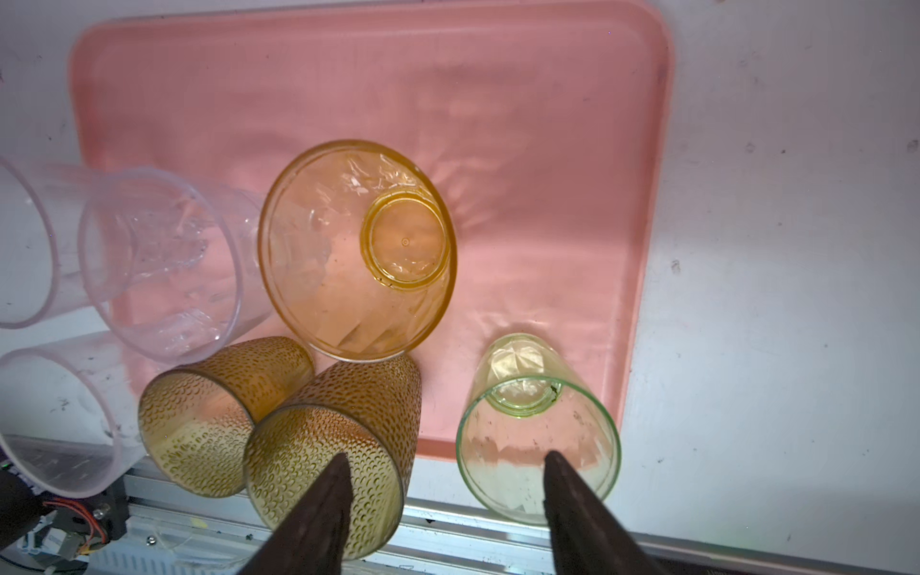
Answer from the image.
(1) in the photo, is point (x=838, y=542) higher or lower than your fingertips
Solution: lower
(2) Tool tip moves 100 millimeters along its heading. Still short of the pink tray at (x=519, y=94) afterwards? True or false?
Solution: true
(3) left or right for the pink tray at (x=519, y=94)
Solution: right
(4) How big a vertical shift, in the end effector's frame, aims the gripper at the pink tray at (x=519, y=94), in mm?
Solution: up by 98 millimeters
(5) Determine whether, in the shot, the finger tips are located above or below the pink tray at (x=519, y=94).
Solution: below
